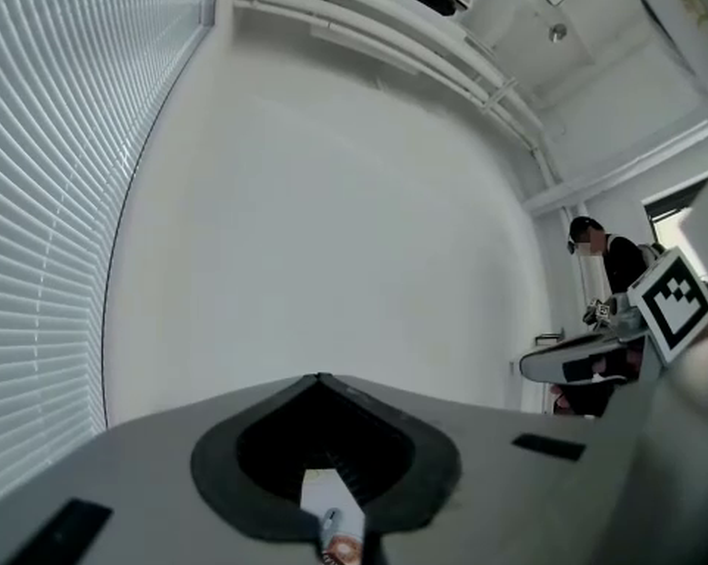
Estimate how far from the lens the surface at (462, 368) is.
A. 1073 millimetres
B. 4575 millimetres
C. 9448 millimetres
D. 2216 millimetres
A
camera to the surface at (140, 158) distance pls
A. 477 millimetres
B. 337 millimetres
B
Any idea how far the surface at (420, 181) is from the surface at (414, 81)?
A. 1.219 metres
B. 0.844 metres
A
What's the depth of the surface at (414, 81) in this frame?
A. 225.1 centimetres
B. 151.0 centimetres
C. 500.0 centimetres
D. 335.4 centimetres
B
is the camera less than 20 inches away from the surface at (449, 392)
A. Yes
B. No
B
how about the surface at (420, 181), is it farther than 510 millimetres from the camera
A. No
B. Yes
B
